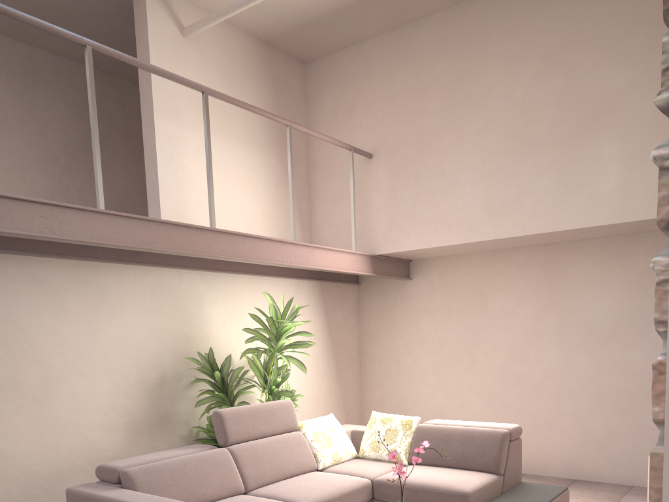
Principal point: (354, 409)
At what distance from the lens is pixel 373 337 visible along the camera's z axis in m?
6.88

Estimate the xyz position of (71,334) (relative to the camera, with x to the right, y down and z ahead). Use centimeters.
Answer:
(-200, -53, 418)

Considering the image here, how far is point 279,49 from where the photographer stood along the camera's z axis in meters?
5.83

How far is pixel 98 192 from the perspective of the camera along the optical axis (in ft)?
11.7

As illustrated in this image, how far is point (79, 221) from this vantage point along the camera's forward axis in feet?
11.4

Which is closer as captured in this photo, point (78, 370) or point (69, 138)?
point (78, 370)

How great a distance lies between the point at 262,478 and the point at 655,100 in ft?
12.9

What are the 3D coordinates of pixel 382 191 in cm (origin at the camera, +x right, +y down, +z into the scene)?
(27, -213, 579)

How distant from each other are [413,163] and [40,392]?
379 cm

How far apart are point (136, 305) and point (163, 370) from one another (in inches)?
21.9

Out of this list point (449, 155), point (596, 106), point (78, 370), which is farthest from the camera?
point (449, 155)

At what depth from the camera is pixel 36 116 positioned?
5668 mm

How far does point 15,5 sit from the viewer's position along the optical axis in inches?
194

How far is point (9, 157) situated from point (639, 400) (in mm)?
6168

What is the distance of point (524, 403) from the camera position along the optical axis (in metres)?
5.91

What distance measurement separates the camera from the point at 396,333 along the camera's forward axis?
6682 mm

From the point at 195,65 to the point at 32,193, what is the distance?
6.65 ft

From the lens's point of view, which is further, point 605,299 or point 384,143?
point 384,143

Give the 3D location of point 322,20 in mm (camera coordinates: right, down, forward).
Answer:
(-289, -3493, 5325)

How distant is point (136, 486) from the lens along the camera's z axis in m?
3.47

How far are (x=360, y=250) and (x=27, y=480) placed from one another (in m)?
3.70

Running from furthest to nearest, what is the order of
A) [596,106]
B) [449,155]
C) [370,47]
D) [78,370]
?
[370,47]
[449,155]
[596,106]
[78,370]

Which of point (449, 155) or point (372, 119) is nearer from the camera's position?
point (449, 155)
